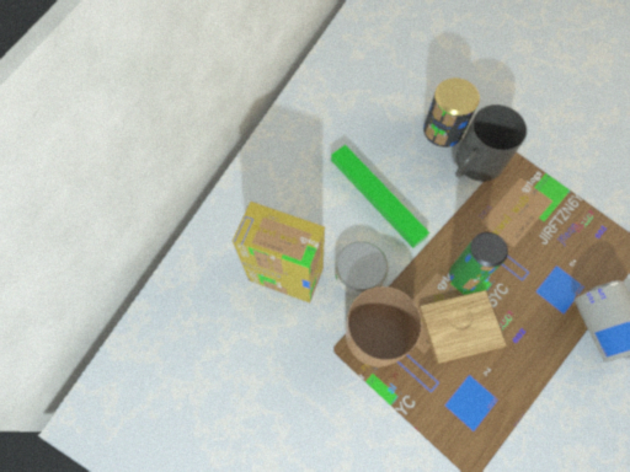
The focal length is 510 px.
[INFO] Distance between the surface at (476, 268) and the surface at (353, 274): 0.187 metres
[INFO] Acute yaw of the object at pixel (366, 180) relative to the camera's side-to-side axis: 51 deg
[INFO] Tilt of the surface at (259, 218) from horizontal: 0 deg
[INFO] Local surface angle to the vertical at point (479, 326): 89 deg
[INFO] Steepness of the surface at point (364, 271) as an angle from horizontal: 0 deg
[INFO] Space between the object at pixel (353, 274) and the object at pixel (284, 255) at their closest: 0.019 metres
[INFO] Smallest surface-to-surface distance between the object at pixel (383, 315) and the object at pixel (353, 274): 0.012 metres
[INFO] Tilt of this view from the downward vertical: 21 deg
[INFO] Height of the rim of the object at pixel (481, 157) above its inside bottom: 0.097 metres
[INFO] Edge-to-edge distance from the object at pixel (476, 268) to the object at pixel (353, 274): 0.103 metres
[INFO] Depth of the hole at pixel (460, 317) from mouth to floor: 0.003 metres
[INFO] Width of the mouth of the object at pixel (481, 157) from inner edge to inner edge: 0.086 metres
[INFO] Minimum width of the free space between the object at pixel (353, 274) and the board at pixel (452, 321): 0.068 metres
